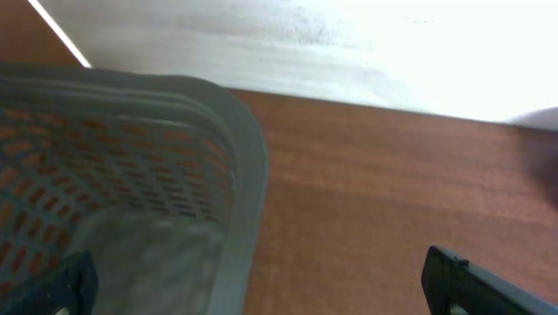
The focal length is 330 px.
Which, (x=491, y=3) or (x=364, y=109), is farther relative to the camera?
(x=364, y=109)

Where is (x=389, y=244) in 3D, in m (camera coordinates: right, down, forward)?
(0.146, 0.114, 0.450)

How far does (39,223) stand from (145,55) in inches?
12.01

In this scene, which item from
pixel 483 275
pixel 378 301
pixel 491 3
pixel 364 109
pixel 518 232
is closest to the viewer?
pixel 483 275

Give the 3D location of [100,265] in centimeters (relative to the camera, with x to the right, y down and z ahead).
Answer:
(-22.8, 13.7, 41.4)

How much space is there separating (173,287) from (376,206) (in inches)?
11.34

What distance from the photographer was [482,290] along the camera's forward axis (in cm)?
7.3

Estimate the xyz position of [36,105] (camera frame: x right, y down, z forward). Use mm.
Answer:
(-189, -40, 247)

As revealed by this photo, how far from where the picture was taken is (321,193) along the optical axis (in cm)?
48.4

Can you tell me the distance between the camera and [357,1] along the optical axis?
382 mm

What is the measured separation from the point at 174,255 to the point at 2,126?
23.3 centimetres

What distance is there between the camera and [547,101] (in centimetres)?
46.7

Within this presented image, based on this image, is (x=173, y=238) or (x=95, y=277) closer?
(x=95, y=277)

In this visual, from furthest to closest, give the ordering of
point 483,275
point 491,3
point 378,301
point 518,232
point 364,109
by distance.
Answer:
point 364,109 > point 518,232 > point 378,301 > point 491,3 > point 483,275

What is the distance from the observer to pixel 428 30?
0.40 m

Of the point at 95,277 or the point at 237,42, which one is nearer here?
the point at 95,277

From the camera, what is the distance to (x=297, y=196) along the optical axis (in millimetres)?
483

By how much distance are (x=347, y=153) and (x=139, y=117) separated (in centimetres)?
34.0

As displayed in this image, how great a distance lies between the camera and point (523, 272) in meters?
0.43

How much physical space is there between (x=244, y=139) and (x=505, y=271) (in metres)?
0.41

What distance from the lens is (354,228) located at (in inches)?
18.12

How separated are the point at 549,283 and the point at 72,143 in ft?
1.84

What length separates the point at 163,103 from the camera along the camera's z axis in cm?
22.3
